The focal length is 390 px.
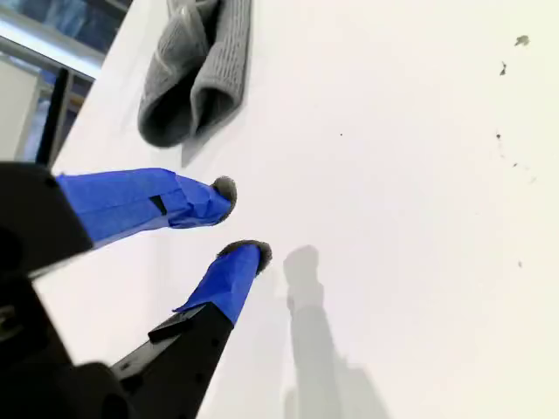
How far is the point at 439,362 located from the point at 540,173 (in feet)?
0.184

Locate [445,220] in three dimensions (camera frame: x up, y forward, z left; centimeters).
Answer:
(-0.3, 11.5, -4.7)

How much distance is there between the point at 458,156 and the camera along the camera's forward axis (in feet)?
0.384

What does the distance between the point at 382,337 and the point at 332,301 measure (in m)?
0.022

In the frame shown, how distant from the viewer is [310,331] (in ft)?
0.461

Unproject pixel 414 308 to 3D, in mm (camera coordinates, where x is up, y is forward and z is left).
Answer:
(-29, 116, -39)

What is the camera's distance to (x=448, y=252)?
112 mm

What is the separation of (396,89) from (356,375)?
0.317 ft

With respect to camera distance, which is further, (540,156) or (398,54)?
(398,54)

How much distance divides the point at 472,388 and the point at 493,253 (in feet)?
0.114

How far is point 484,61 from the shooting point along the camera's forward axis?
11.8cm

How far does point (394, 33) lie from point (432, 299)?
0.096 m

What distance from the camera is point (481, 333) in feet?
0.335

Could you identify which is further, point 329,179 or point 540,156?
point 329,179

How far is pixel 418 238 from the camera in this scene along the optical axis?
0.120 m

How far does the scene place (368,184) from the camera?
13.8cm

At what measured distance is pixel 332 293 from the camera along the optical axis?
0.138 meters

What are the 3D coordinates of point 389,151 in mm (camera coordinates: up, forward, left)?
(20, 135, -36)

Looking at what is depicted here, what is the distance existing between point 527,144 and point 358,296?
0.215 ft

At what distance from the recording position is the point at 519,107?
10.8 centimetres
